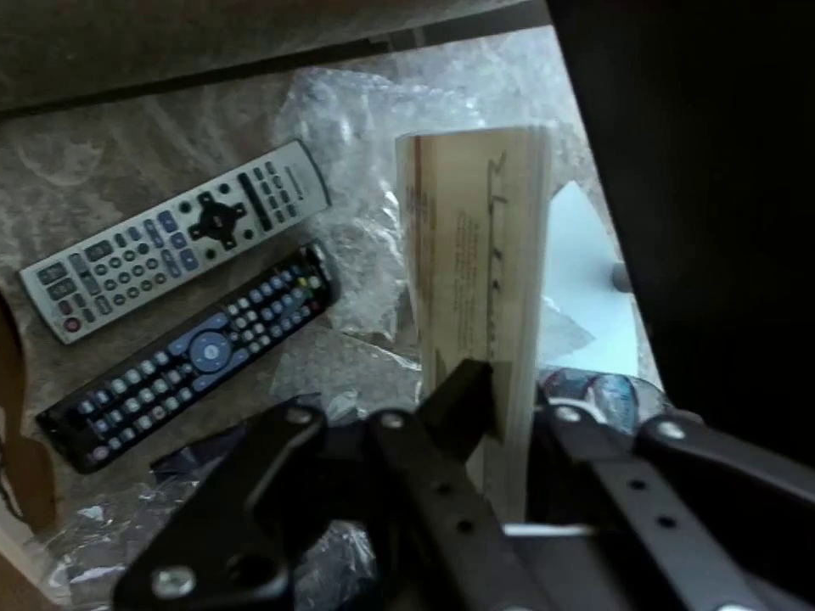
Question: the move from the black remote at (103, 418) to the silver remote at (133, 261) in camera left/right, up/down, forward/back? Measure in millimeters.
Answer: 12 mm right, then 92 mm up, then 15 mm forward.

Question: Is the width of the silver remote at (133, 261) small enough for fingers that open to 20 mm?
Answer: No.

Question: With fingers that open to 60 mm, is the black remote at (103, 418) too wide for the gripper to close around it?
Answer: No.

